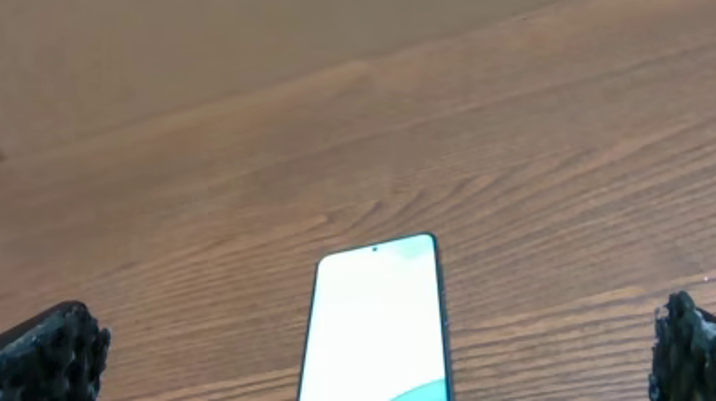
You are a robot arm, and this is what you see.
[request] Which way, and how far, should the hand shift sideways to be centered on the phone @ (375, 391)? In m, please.
[reply] left: 0.003
[request] How far is the phone displaced vertically from the end effector's aim, in the end effector frame? In m, please.
[reply] down: 0.162
[request] how far ahead of the gripper tips is the phone along its axis
In m, please.
[reply] 0.122
